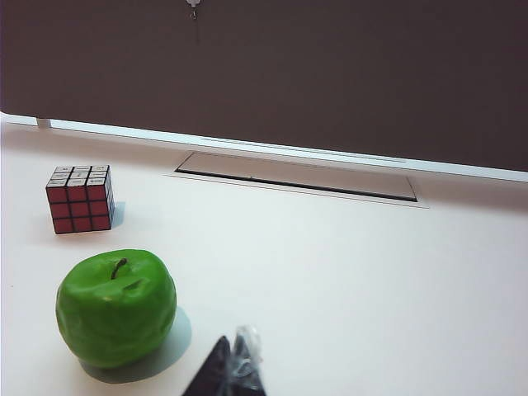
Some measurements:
* **the glossy apple located at (x=116, y=307) forward offset from the gripper tips along the gripper's pointing direction:** 0.103 metres
* **lateral move to align with the glossy apple located at (x=116, y=307):** left 0.090 metres
